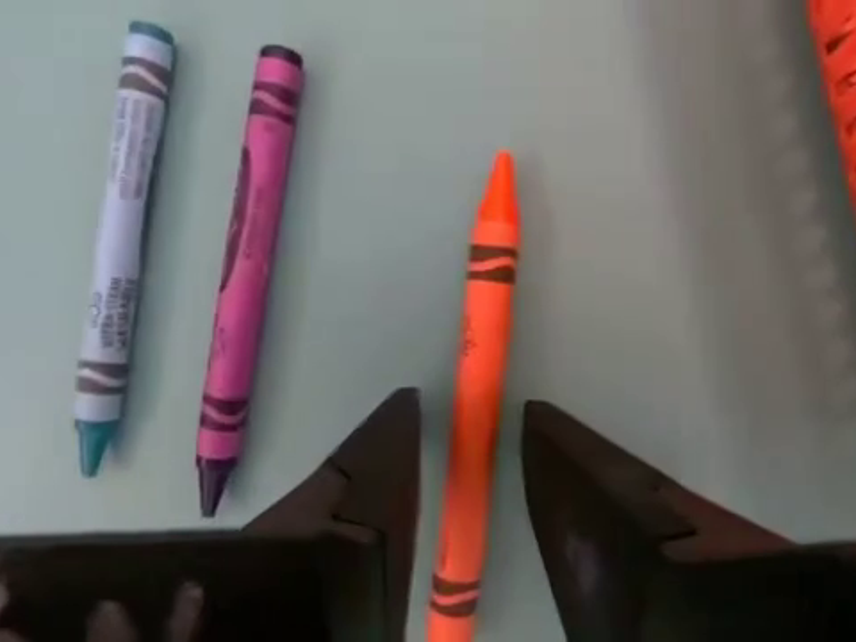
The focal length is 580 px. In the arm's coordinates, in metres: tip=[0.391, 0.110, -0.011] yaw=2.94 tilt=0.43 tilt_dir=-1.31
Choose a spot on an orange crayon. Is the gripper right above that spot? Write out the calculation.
Orange crayon: pixel (477, 339)
Going straight down, the gripper lands at: (489, 423)
Offset right in the image: about 0.000 m
Offset up in the image: about 0.015 m
Image right, in the arm's axes = (cos(yaw), sin(yaw)) = (cos(2.94), sin(2.94)) = (-0.980, 0.200)
Image up, in the arm's axes = (-sin(yaw), cos(yaw)) = (-0.200, -0.980)
Move = offset right * image right + offset up * image up = 0.000 * (-0.980, 0.200) + 0.015 * (-0.200, -0.980) = (-0.003, -0.015) m
New position = tip + move = (0.391, 0.110) + (-0.003, -0.015) = (0.388, 0.095) m
Length of the move = sqrt((-0.003)^2 + (-0.015)^2) = 0.015 m
Lined up (within 0.02 m)? 0.015 < 0.02, so yes
